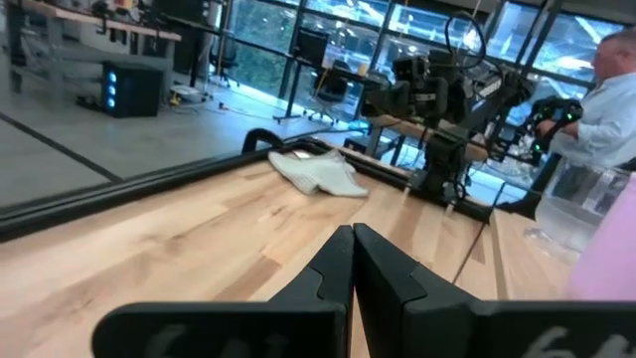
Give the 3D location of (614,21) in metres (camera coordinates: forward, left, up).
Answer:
(3.620, -3.318, 1.820)

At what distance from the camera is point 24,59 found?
275.6cm

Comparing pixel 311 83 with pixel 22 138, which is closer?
pixel 22 138

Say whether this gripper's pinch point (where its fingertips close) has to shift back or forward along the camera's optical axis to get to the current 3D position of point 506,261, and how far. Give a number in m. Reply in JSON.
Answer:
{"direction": "forward", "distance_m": 0.139}

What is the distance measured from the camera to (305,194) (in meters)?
0.62

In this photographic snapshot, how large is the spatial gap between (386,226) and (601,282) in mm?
415

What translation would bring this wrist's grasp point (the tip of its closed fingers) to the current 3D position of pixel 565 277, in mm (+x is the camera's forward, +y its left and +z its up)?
(139, -180, -55)

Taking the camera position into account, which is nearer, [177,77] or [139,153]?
[139,153]

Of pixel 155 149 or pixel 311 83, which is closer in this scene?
pixel 155 149

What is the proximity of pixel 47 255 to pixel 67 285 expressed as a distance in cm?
5.3

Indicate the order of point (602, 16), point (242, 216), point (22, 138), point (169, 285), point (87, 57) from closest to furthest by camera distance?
point (169, 285) < point (242, 216) < point (22, 138) < point (87, 57) < point (602, 16)

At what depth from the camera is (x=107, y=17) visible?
277.1cm

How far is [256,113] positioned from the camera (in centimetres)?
451.4

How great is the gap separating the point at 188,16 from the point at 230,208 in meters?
3.88

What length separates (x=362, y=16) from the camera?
4499mm

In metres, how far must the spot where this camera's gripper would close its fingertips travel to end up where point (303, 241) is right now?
0.37

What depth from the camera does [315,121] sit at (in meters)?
4.92

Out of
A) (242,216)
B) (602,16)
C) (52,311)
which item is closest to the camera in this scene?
(52,311)

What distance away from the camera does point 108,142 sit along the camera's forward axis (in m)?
2.46

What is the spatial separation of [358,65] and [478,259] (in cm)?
399.8

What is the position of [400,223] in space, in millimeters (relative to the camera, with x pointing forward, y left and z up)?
(623, -154, -79)

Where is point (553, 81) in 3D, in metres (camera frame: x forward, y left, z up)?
(3.963, -2.881, 1.258)

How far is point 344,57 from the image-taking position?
14.248 ft

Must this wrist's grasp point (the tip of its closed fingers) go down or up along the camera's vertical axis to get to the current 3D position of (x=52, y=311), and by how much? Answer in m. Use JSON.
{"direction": "down", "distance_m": 0.089}

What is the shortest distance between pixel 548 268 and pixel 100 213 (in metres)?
0.48

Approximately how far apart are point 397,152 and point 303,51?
1715mm

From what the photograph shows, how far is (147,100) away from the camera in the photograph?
3094 millimetres
